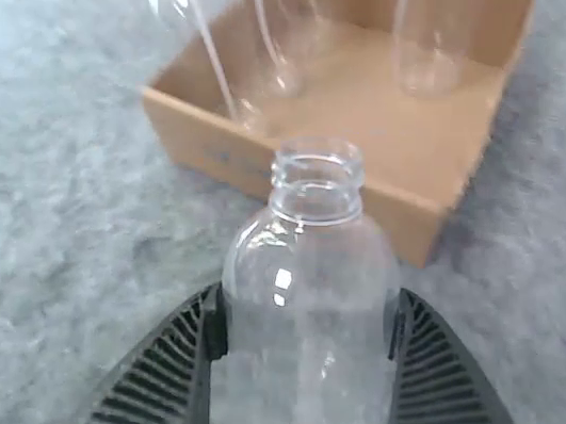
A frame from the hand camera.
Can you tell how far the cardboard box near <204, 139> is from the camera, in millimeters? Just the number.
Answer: 248
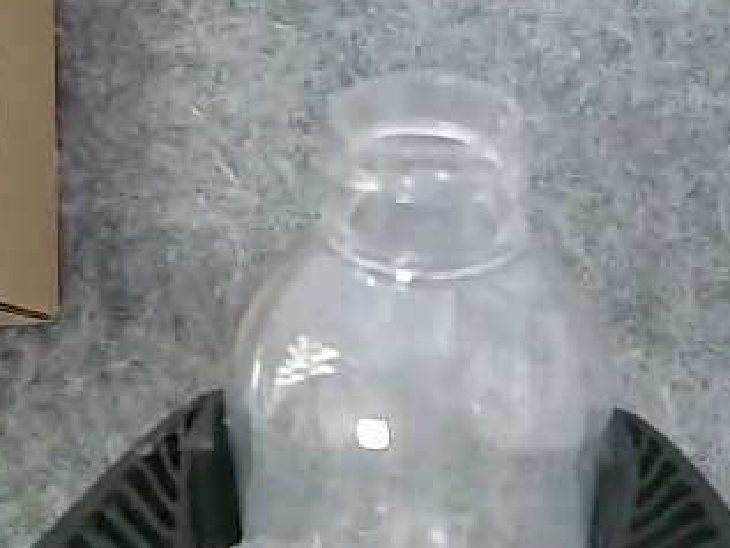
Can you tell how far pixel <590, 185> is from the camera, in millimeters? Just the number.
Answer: 265
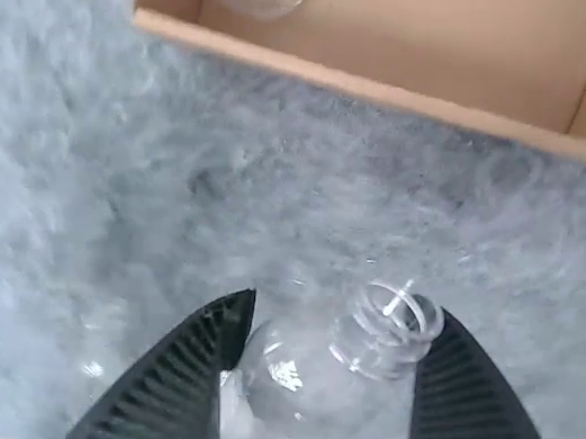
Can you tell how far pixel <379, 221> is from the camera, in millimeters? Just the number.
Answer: 214
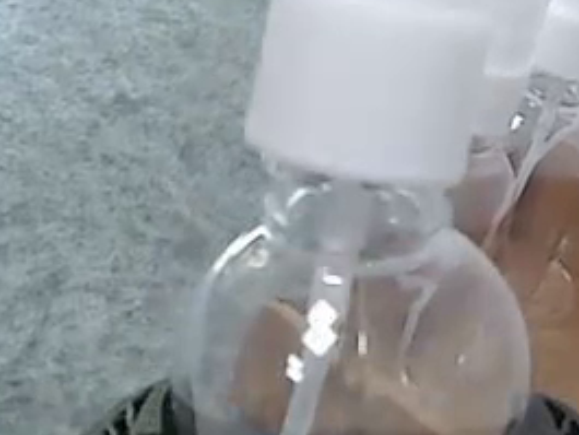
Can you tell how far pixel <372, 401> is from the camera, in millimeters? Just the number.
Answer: 115
